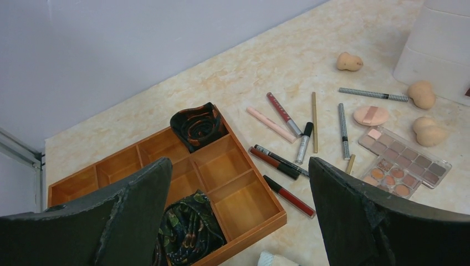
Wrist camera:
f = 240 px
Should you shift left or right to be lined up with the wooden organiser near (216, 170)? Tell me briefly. The wooden organiser near (216, 170) lies to the gripper's left.
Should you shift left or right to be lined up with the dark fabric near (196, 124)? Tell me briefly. The dark fabric near (196, 124) lies to the gripper's left.
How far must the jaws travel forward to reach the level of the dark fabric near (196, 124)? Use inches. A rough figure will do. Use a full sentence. Only counting the approach direction, the dark fabric near (196, 124) is forward of the fingertip plane by 9 in.
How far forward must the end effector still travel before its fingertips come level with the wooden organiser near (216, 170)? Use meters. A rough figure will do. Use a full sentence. Ignoring sideways offset, the wooden organiser near (216, 170) is ahead of the fingertips along the gripper's axis by 0.15 m.
